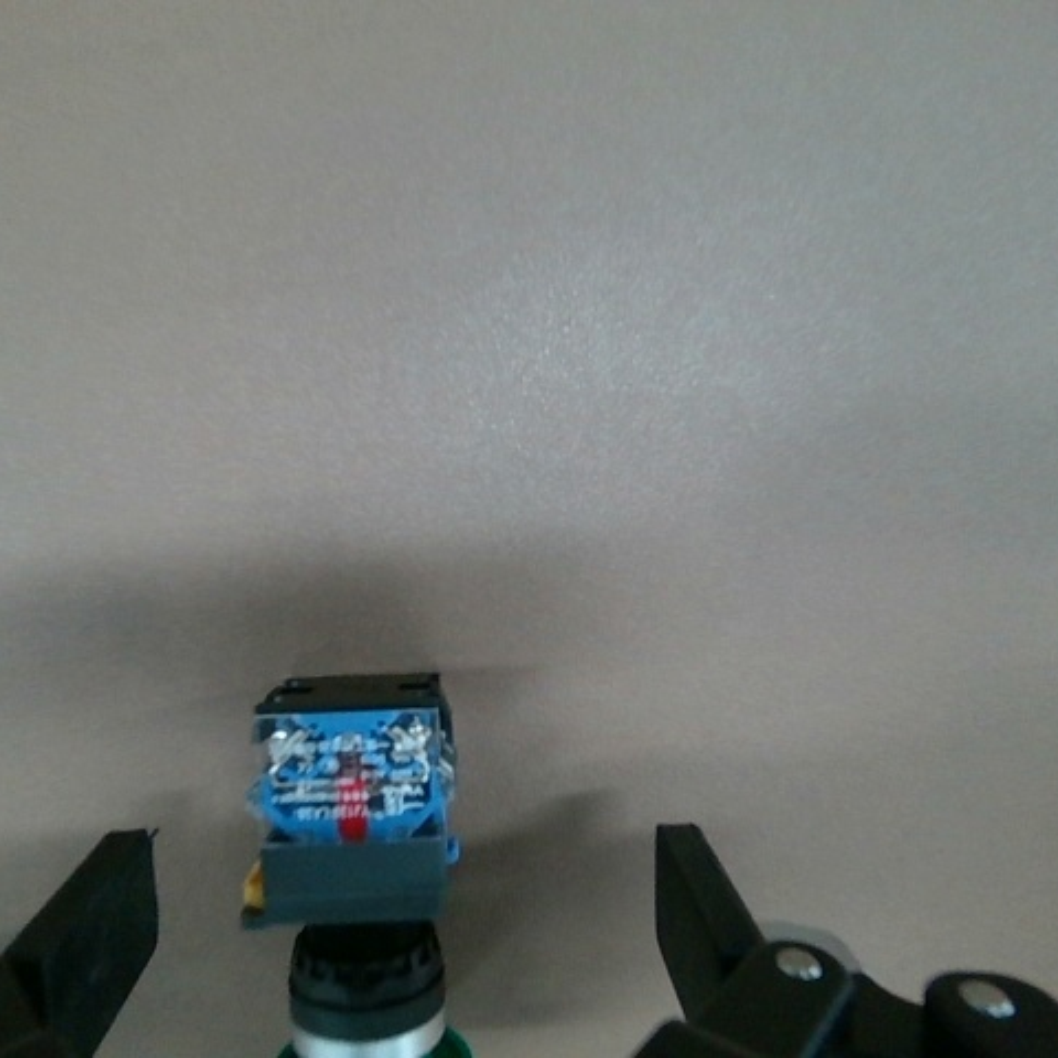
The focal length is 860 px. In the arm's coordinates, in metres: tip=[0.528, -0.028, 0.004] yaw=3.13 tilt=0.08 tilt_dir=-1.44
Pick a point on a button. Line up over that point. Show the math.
Button: pixel (351, 827)
Spot straight below the gripper: (405, 843)
Offset right in the picture: about -0.007 m
Offset up in the picture: about 0.012 m
Picture right, in the arm's axes = (cos(yaw), sin(yaw)) = (cos(3.13), sin(3.13)) = (-1.000, 0.012)
Picture up, in the arm's axes = (-sin(yaw), cos(yaw)) = (-0.012, -1.000)
Move = offset right * picture right + offset up * picture up = -0.007 * (-1.000, 0.012) + 0.012 * (-0.012, -1.000) = (0.007, -0.012) m
New position = tip + move = (0.528, -0.028) + (0.007, -0.012) = (0.535, -0.040) m
Length of the move = sqrt(0.007^2 + (-0.012)^2) = 0.014 m
Lined up before moving (within 0.02 m)? 0.014 < 0.02, so yes
